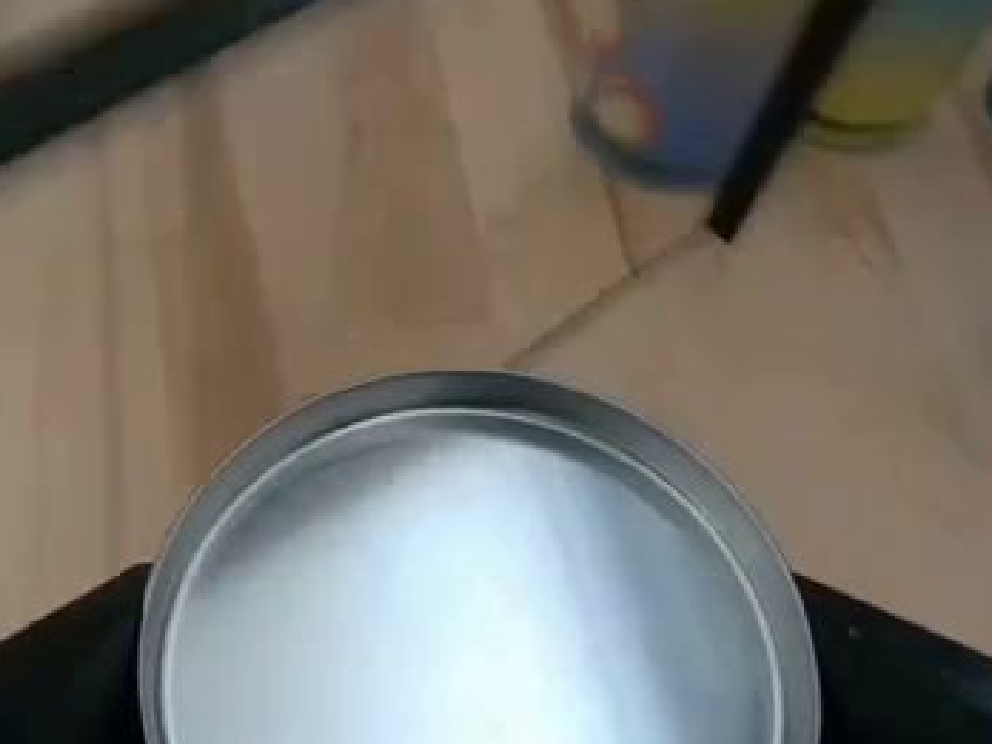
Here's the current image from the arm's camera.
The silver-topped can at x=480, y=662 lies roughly 17 mm from the fingertips.
